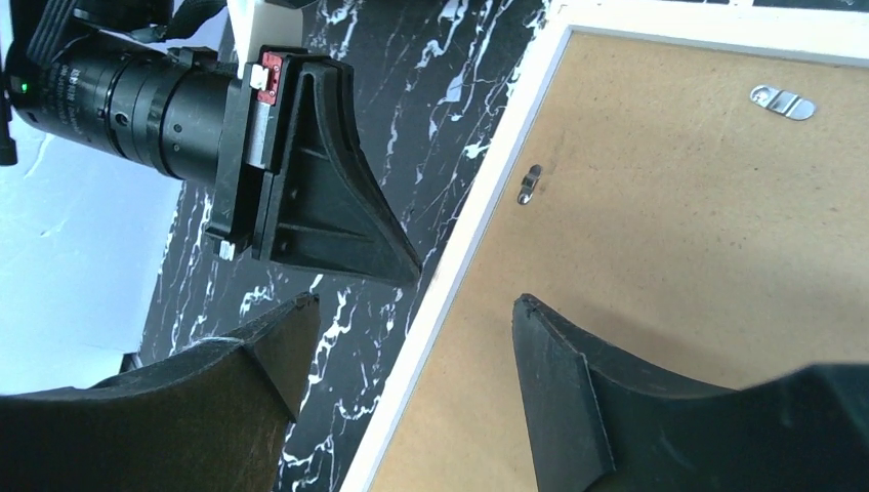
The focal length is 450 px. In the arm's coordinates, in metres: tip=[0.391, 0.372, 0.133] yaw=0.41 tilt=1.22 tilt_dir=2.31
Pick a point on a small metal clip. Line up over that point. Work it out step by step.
Small metal clip: pixel (771, 97)
Going straight down, the gripper lands at: (553, 316)
Offset right in the image: about 0.102 m
Offset up in the image: about 0.082 m
Image right, in the arm's axes = (cos(yaw), sin(yaw)) = (cos(0.41), sin(0.41)) = (0.917, 0.399)
Image up, in the arm's axes = (-sin(yaw), cos(yaw)) = (-0.399, 0.917)
Move = offset right * image right + offset up * image up = 0.102 * (0.917, 0.399) + 0.082 * (-0.399, 0.917) = (0.061, 0.116) m
New position = tip + move = (0.391, 0.372) + (0.061, 0.116) = (0.452, 0.488) m
Distance to move = sqrt(0.061^2 + 0.116^2) = 0.131 m
Lined up to begin with (within 0.02 m)? 0.131 >= 0.02, so no
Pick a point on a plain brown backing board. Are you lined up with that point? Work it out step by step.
Plain brown backing board: pixel (686, 238)
Going straight down, the gripper lands at: (553, 316)
Offset right in the image: about 0.064 m
Offset up in the image: about 0.031 m
Image right, in the arm's axes = (cos(yaw), sin(yaw)) = (cos(0.41), sin(0.41)) = (0.917, 0.399)
Image up, in the arm's axes = (-sin(yaw), cos(yaw)) = (-0.399, 0.917)
Move = offset right * image right + offset up * image up = 0.064 * (0.917, 0.399) + 0.031 * (-0.399, 0.917) = (0.046, 0.054) m
New position = tip + move = (0.391, 0.372) + (0.046, 0.054) = (0.437, 0.426) m
Distance to move = sqrt(0.046^2 + 0.054^2) = 0.071 m
Lined up (within 0.02 m)? 0.071 >= 0.02, so no
